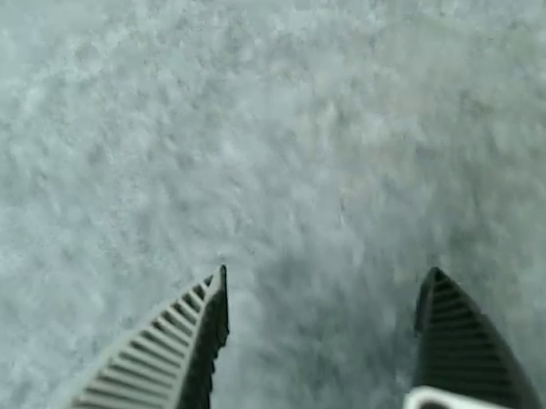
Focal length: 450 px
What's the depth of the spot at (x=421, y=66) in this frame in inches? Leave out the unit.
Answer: 6.7
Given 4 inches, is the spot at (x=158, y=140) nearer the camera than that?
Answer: No
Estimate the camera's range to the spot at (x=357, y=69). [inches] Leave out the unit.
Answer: 6.7
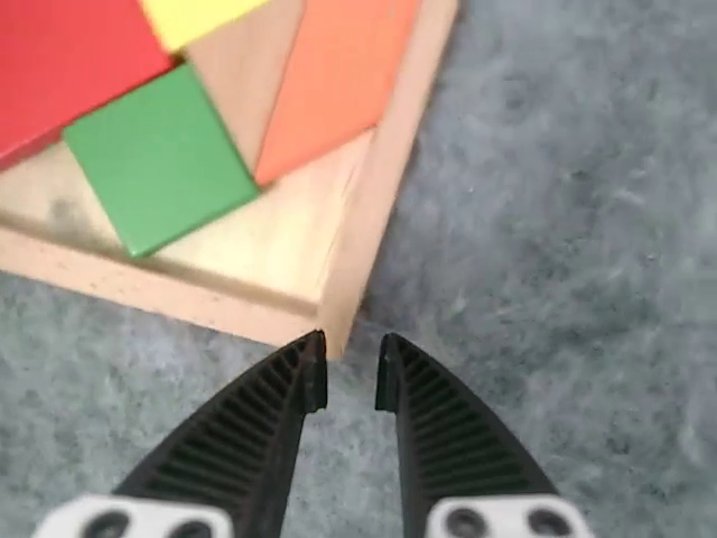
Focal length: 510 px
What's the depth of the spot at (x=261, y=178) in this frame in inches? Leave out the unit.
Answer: 5.2
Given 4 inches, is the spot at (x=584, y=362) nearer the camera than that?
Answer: No
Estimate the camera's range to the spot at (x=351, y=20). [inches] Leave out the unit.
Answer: 5.0
